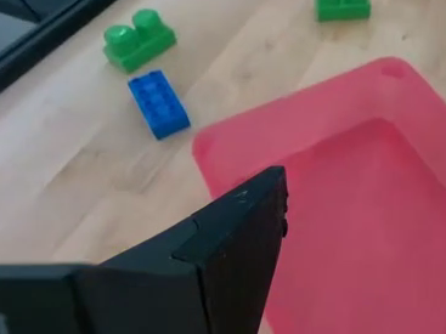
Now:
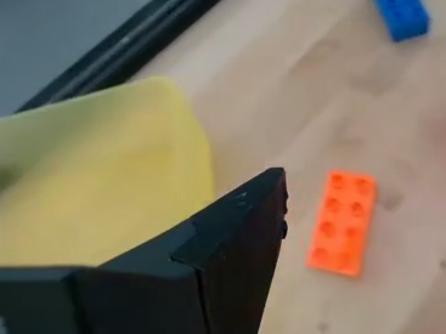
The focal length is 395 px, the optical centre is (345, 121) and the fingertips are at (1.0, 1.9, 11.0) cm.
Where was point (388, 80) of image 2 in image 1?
[152, 176]
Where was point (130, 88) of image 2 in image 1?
out of view
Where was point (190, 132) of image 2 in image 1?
out of view
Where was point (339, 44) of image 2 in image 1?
[102, 150]
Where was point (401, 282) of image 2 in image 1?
out of view
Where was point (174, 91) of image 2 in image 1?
out of view
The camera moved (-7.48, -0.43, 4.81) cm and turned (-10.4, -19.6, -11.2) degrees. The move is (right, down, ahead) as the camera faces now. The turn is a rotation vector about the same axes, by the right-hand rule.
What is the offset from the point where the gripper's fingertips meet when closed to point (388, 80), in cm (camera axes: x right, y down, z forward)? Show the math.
Match in image 1: (152, 176)
Lens distortion: small
With the camera's turn undone = (152, 176) rotated by (10.4, 19.6, 11.2) degrees = (301, 80)
Disparity in x = 301 - 388 = -87 px
Pixels from centre = 301 - 345 = -44 px
Depth = (focal length · move right - pixels from centre · move ahead) / disparity = (395 · (-7.48) - (-44) · 4.81) / (-87) = (-2954.6 - (-211.64)) / (-87) = -2742.96 / (-87) = 31.5 cm
Right of the camera = (x - centre x) · depth / focal length = (388 - 345) · 31.5 / 395 = 3.4 cm
Down from the camera = (y - centre y) · depth / focal length = (80 - 121) · 31.5 / 395 = -3.3 cm
Offset = (right, down, depth) - fingertips = (3.4, -3.3, 31.5) - (1.0, 1.9, 11.0) = (2.4, -5.2, 20.5) cm
Between the fingers? no
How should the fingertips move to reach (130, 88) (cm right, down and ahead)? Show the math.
Match in image 1: out of view, so can't triangulate
Depth ≈ 25.7 cm
Right of the camera = (x - centre x) · depth / focal length = (130 - 345) · 25.7 / 395 = -14.0 cm
Down from the camera = (y - centre y) · depth / focal length = (88 - 121) · 25.7 / 395 = -2.1 cm
Offset = (right, down, depth) - fingertips = (-14.0, -2.1, 25.7) - (1.0, 1.9, 11.0) = (-15.0, -4.0, 14.7) cm
Between the fingers? no
